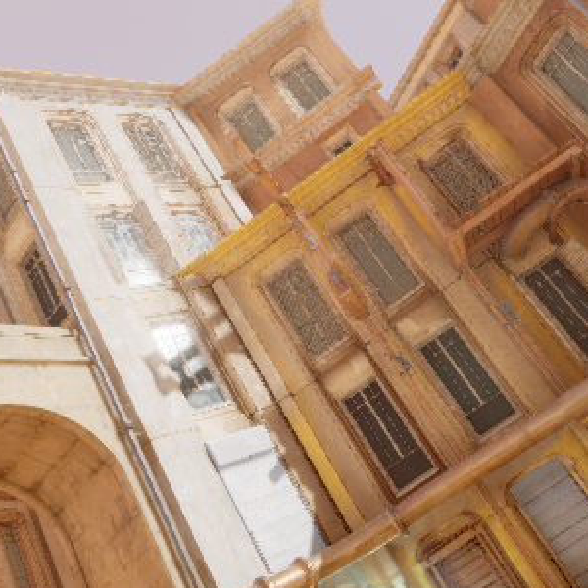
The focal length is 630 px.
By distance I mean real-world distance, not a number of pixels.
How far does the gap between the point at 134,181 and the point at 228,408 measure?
302 inches

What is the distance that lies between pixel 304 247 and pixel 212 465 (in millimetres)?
6095

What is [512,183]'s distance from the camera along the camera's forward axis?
13010 mm

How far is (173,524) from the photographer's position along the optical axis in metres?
12.2

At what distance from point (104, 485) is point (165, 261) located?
6.27m

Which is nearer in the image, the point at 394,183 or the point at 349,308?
the point at 349,308

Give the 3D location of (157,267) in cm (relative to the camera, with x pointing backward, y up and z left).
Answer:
(-1728, 66, 362)

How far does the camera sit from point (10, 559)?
2122 centimetres

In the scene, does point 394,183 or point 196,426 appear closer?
point 196,426

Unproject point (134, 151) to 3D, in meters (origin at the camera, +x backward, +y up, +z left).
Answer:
(-19.83, 4.28, 4.81)

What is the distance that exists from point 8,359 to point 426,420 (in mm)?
8865

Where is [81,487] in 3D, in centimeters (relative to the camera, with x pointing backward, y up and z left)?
(-1349, -416, 450)

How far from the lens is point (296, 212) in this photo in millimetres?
16237

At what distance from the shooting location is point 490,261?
1468 cm

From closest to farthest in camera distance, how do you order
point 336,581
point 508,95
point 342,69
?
point 336,581 → point 508,95 → point 342,69

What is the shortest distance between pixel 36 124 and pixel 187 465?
443 inches

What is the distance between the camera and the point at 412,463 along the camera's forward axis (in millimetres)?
14165

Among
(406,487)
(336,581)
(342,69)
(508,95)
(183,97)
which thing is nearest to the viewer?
(336,581)

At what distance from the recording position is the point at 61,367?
13684 millimetres

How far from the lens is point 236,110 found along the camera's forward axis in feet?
72.6

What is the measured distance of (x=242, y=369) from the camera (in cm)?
1554

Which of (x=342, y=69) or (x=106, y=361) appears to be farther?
(x=342, y=69)

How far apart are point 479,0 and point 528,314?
10.7 meters
